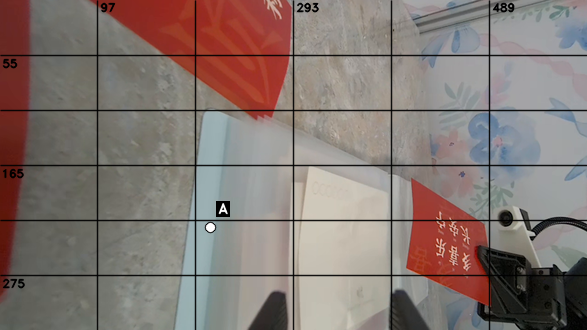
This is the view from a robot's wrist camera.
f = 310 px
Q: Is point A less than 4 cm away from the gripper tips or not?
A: No.
